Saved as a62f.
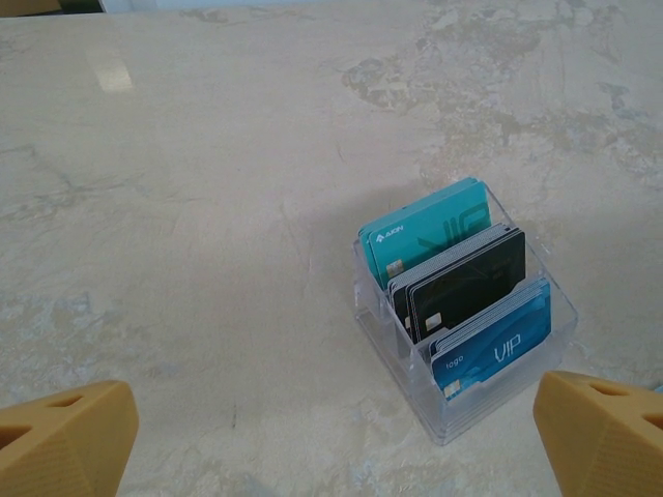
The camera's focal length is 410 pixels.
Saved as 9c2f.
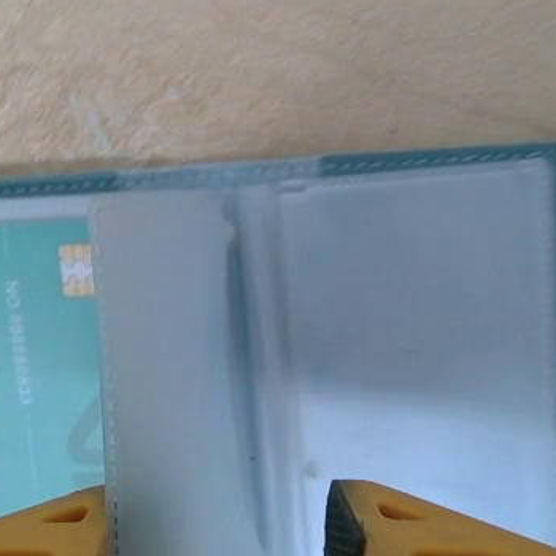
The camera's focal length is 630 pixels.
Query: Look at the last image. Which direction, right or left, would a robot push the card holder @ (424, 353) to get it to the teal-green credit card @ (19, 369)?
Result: left
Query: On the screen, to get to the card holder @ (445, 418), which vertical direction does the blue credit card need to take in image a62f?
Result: down
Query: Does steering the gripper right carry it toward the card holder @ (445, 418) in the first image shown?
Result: yes
